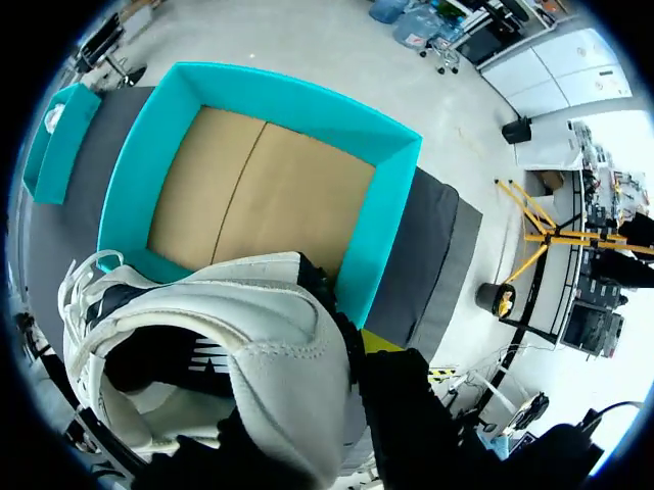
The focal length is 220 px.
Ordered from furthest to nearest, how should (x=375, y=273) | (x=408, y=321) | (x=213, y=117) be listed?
1. (x=408, y=321)
2. (x=213, y=117)
3. (x=375, y=273)

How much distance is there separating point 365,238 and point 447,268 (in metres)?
0.241

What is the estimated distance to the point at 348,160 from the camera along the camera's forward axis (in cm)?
34.5

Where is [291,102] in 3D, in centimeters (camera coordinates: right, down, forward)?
(-6.6, -19.8, 23.0)

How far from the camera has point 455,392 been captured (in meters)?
1.498

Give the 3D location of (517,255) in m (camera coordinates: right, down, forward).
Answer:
(1.734, 0.042, 1.591)

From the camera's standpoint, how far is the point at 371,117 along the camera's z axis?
22.3 cm

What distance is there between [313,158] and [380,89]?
1.269 m

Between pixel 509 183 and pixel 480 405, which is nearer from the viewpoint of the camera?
pixel 509 183

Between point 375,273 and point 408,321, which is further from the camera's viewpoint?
point 408,321

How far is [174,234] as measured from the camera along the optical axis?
28.3 cm

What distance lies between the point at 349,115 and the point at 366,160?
123 millimetres

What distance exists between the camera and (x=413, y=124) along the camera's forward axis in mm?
1206

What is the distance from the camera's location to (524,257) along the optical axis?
1.631 meters

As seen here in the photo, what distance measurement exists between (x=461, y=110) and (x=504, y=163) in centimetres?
65.7

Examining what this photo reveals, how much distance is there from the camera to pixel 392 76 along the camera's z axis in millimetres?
1134

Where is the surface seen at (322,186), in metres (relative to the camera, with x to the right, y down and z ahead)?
(-0.031, -0.107, 0.340)

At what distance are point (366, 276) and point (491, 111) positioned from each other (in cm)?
233.1

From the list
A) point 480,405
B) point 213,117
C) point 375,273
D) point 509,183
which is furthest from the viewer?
point 480,405

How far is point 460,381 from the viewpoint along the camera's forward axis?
5.115 ft

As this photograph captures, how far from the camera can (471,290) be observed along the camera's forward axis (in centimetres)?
144.3

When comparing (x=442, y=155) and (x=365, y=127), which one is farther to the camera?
(x=442, y=155)

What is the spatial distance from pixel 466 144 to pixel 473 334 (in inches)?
62.58
